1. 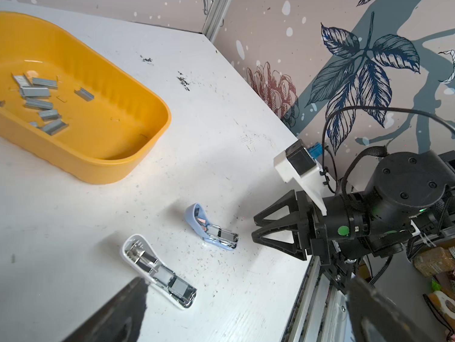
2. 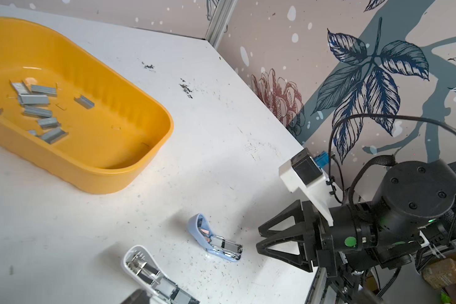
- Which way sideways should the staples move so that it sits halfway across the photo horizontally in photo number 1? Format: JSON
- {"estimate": "right"}
